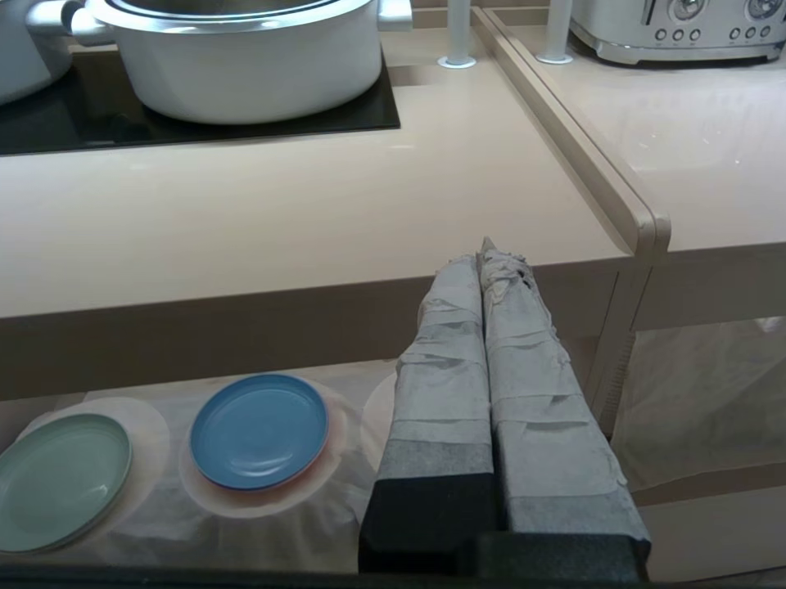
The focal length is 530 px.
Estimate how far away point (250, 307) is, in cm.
39.9
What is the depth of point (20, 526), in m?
0.67
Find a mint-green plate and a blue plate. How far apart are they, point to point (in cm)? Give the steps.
Mint-green plate: at (53, 481), depth ≈ 72.0 cm
Blue plate: at (260, 424), depth ≈ 78.3 cm
Difference across the image ≈ 27.3 cm
Depth difference = 78.3 − 72.0 = 6.3 cm
Distance = √(difference across the image² + depth difference²) = √(27.3² + 6.3²) = 28.0 cm
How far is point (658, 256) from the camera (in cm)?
43.1
